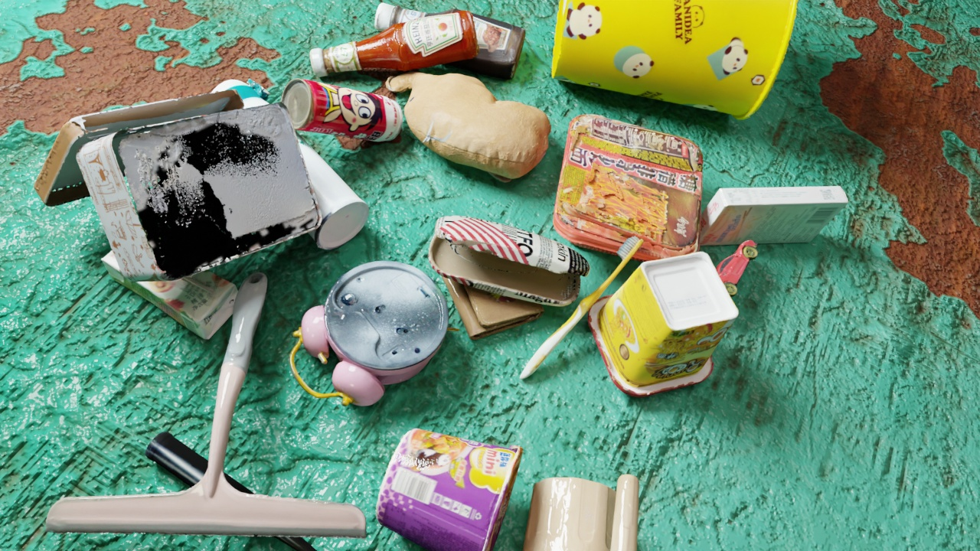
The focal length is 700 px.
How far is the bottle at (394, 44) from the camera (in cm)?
86.9
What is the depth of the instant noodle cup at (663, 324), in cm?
69.8
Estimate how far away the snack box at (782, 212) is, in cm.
81.9
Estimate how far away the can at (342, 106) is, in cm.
78.4
